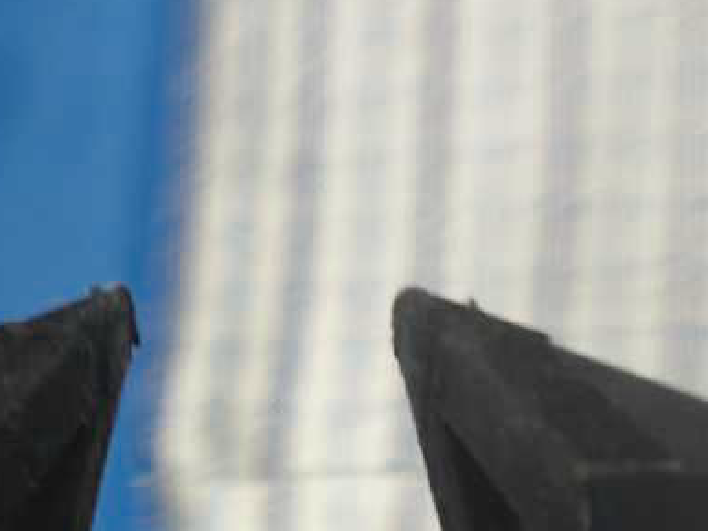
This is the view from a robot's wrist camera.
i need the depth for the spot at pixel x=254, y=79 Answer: ~0.257 m
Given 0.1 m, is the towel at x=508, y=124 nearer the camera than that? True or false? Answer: false
